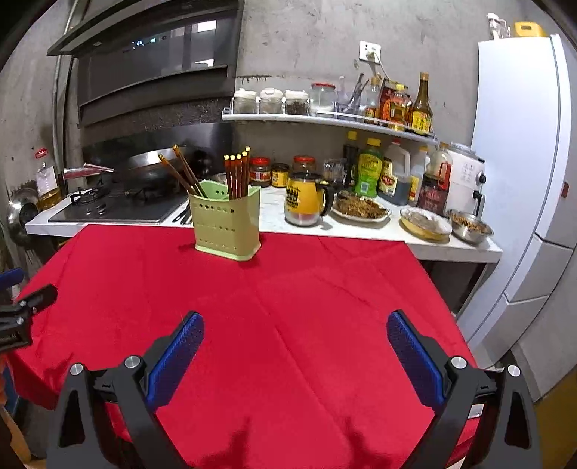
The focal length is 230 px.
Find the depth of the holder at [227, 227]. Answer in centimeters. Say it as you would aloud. forty-three centimetres
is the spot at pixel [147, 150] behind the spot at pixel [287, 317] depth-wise yes
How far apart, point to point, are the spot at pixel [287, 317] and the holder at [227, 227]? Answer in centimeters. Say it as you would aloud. twenty-one centimetres
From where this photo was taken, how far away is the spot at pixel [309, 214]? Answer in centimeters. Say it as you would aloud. fifty-nine centimetres
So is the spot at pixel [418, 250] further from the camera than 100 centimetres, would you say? no
